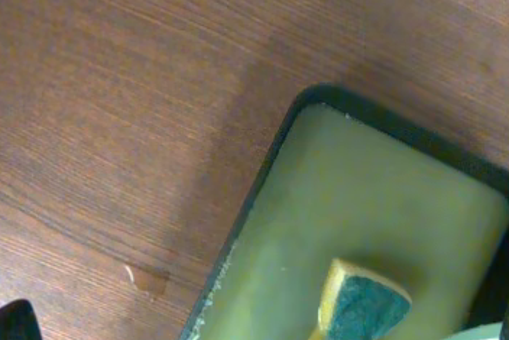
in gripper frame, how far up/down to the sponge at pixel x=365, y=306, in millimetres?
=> 148 mm down
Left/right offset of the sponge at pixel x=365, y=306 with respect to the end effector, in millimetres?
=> 59 mm to the right
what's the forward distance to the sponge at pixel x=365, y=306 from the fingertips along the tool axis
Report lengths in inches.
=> 6.3 in
